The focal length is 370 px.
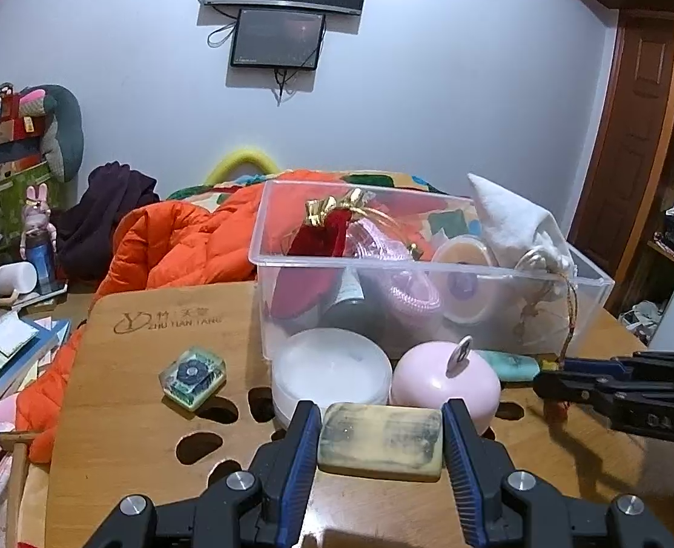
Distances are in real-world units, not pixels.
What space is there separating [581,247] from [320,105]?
6.276 ft

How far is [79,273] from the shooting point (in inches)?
31.47

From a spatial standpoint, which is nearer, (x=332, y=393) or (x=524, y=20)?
(x=332, y=393)

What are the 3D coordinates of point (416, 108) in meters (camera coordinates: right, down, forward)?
(0.387, -0.875, 1.781)

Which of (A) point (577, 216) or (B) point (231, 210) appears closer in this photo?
(B) point (231, 210)

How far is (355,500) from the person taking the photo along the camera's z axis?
0.493ft

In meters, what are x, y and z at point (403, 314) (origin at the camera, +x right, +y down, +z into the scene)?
(0.040, 0.024, 0.220)

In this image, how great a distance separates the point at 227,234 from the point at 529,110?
7.143ft

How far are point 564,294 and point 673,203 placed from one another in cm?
162.0

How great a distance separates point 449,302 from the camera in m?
0.220

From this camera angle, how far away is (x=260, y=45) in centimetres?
142.5

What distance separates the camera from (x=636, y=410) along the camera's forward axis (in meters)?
0.122

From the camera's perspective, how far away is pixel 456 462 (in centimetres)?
8.5

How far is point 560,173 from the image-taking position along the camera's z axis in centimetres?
214.0

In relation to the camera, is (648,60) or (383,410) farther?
(648,60)

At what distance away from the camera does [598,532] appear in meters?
0.049

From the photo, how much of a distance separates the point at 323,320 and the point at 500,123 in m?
2.134

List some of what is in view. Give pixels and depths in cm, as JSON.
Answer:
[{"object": "pink round case", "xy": [444, 384], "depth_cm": 17.1}, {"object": "desk", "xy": [152, 361], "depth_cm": 21.5}, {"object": "white round tin", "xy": [330, 374], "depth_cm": 18.3}]
